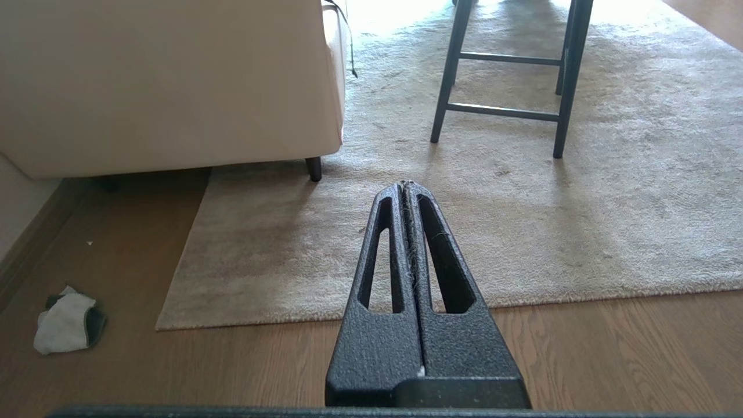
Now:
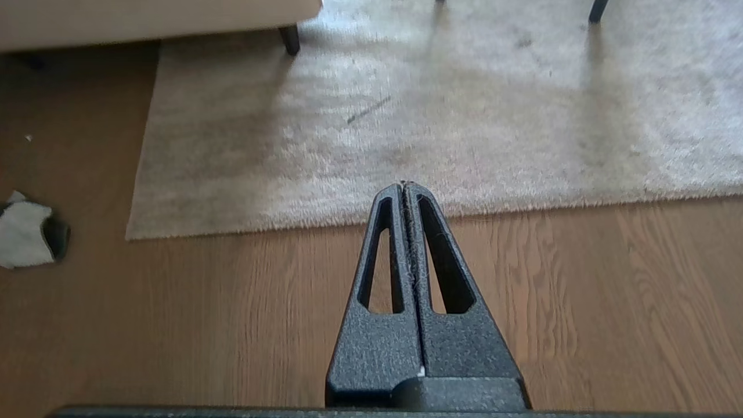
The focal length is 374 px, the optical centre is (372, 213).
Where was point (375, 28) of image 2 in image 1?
[383, 163]
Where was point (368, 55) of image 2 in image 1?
[377, 181]
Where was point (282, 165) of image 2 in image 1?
[301, 266]
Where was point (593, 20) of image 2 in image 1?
[556, 156]
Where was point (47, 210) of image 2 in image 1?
[92, 301]
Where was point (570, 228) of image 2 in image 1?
[559, 321]
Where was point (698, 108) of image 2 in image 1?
[655, 221]
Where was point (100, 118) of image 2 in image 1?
[152, 228]
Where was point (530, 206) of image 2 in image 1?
[521, 301]
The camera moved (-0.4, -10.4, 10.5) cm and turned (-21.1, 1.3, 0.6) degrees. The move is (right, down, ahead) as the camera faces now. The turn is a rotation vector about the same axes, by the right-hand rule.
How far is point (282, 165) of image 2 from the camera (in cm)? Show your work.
Same point in image 1: (301, 266)
Lens distortion: small
Without the rotation = (301, 266) rotated by (21.1, -1.3, -0.6) degrees = (291, 127)
Parallax in y = 127 - 165 = -38 px
Pixels from centre = 127 - 213 = -86 px
Depth = (focal length * move down - pixels from centre * move ahead) / parallax = (374 * (-10.4) - (-86) * 10.5) / (-38) = (-3889.6 - (-903)) / (-38) = -2986.6 / (-38) = 78.6 cm
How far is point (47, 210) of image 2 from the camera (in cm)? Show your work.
Same point in image 1: (92, 301)
Lens distortion: small
Without the rotation = (92, 301) rotated by (21.1, -1.3, -0.6) degrees = (84, 165)
Parallax in y = 165 - 210 = -45 px
Pixels from centre = 165 - 213 = -48 px
Depth = (focal length * move down - pixels from centre * move ahead) / parallax = (374 * (-10.4) - (-48) * 10.5) / (-45) = (-3889.6 - (-504)) / (-45) = -3385.6 / (-45) = 75.2 cm
